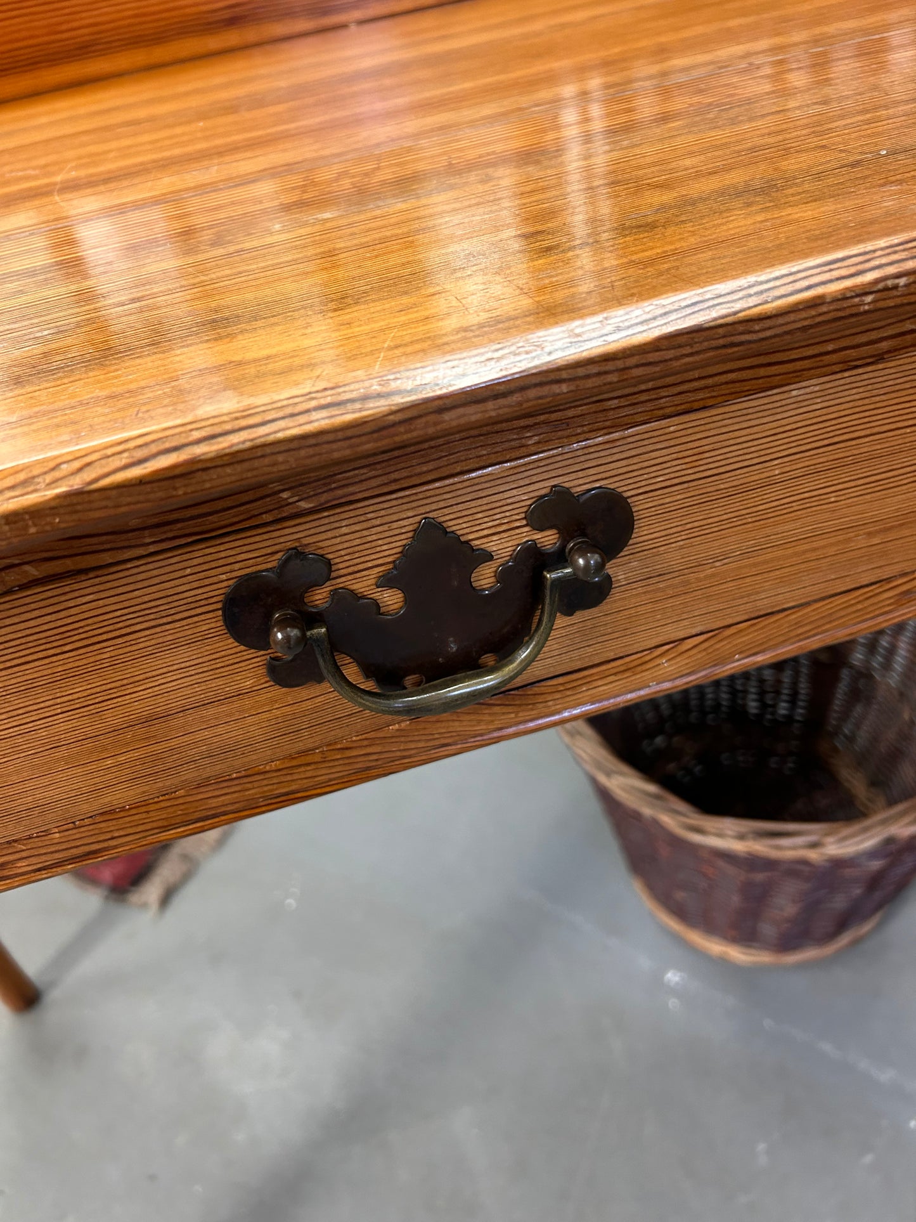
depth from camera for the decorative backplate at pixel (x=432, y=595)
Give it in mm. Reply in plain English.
Its depth is about 305 millimetres.
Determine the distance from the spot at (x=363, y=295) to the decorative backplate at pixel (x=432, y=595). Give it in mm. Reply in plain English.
Roughly 74 millimetres in a straight line.
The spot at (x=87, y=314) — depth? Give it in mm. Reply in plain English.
It's roughly 300 millimetres from the lens.
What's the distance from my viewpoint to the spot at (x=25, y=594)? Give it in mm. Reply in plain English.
284 millimetres, roughly.
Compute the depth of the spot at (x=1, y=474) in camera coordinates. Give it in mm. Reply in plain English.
Close to 263 millimetres.
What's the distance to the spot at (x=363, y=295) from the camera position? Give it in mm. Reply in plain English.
Depth: 288 millimetres.
